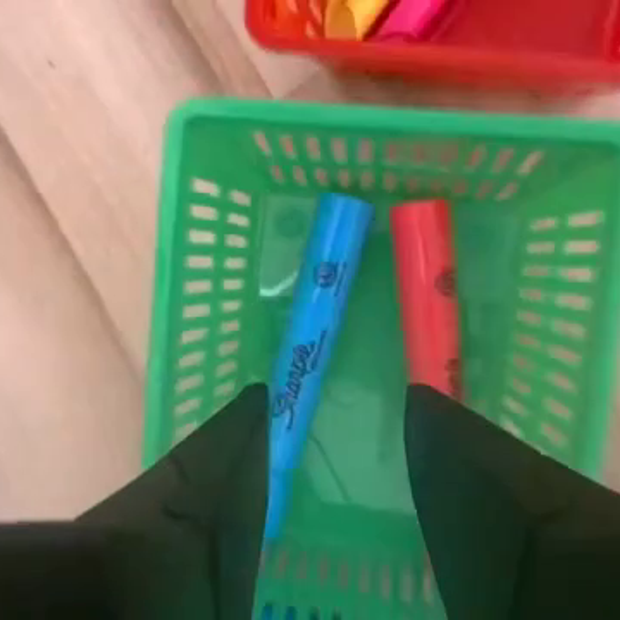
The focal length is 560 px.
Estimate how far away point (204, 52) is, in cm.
19.3
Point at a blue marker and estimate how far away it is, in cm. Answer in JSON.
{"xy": [309, 336], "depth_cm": 17.8}
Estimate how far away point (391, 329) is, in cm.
18.9
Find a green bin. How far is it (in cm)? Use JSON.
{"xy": [209, 278], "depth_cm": 16.5}
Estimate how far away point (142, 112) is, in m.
0.199
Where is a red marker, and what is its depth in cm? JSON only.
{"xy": [426, 293], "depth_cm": 17.0}
